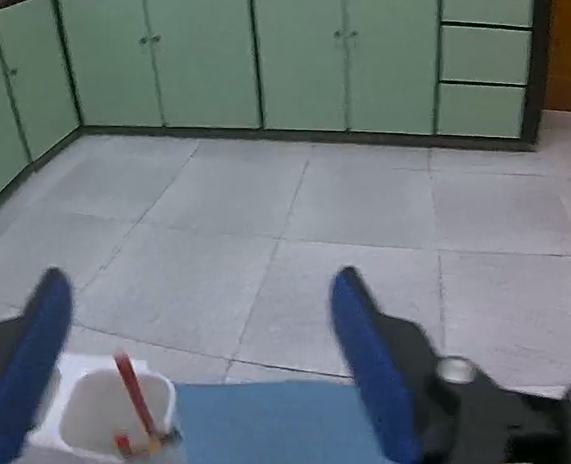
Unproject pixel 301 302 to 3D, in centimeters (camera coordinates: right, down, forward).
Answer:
(4.4, 18.8, 127.1)

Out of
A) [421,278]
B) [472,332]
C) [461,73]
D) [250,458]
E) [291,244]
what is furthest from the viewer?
[461,73]

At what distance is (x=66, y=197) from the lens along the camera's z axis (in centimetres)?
174.8

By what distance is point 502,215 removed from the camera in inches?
60.09

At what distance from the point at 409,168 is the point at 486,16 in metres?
0.658

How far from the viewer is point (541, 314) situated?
1159 millimetres

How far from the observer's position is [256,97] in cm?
196.5

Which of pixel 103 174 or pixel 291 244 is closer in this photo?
pixel 291 244

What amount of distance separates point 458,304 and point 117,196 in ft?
4.130

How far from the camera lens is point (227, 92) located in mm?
1973

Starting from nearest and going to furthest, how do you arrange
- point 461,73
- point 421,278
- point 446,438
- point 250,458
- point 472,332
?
point 446,438 → point 250,458 → point 472,332 → point 421,278 → point 461,73

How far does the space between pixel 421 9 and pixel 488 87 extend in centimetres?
40.8

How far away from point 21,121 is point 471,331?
6.041 ft

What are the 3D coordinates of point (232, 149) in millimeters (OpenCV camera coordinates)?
(-225, -351, 2023)

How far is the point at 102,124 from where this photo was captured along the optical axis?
2.202 meters

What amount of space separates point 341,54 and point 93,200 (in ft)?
3.660

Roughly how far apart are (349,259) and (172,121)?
115.6 cm

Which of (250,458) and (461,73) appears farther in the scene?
(461,73)

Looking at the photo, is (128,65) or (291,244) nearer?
(291,244)

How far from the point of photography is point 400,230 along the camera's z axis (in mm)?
1503

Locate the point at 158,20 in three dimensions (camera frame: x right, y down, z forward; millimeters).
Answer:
(-519, -883, 1830)

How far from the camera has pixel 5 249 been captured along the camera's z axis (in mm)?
1469

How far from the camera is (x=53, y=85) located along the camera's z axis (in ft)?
6.403
